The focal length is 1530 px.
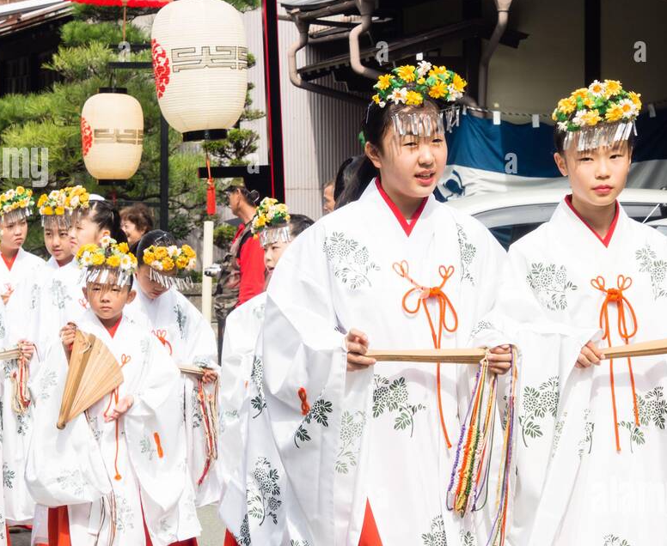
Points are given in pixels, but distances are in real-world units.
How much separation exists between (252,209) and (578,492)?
6.56 metres

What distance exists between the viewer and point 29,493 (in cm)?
795

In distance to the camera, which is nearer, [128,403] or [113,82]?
[128,403]

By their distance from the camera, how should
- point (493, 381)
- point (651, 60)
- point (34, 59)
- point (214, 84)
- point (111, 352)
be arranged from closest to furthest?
point (493, 381) < point (111, 352) < point (214, 84) < point (651, 60) < point (34, 59)

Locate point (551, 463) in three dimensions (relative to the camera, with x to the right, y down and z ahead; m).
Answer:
(0.72, 0.63, 5.02)

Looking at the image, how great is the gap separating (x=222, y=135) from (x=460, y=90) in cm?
708

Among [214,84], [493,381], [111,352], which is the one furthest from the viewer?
[214,84]

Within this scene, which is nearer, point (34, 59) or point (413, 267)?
point (413, 267)

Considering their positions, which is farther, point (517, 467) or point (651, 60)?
point (651, 60)

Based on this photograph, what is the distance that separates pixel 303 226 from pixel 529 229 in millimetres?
3388

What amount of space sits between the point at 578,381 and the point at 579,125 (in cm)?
90

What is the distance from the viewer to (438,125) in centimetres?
510

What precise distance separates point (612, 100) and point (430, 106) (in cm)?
63

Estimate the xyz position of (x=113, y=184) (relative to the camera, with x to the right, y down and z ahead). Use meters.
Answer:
(-2.45, -0.99, 17.19)

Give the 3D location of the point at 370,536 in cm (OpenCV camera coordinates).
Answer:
(12, 82, 474)

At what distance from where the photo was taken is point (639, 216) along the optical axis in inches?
428

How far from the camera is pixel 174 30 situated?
39.9 feet

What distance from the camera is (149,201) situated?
59.2ft

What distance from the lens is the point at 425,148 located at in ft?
16.6

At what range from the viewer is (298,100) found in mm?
19768

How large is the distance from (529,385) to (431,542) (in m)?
0.65

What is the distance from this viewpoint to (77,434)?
296 inches

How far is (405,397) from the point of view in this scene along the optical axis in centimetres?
485
